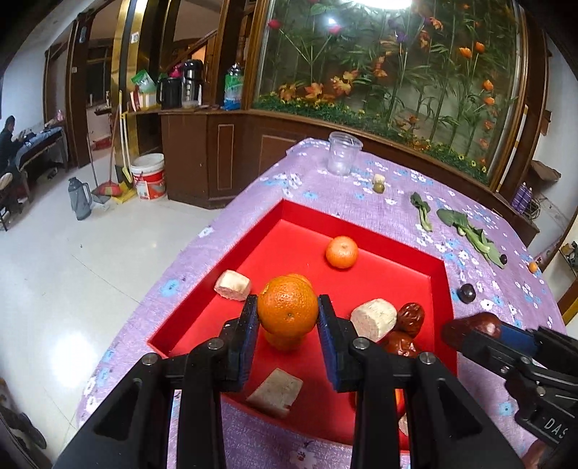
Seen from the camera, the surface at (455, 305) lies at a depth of 22.8 cm.
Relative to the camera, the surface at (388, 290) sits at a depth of 23.5 cm.
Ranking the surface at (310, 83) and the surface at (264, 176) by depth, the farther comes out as the surface at (310, 83).
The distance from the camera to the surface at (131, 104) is 117.7 cm.
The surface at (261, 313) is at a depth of 10.6 cm.
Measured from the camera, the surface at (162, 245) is 125.4 cm away.
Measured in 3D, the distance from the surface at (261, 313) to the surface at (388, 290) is 18.4 cm.
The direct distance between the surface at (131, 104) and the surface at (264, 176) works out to 173.7 cm.
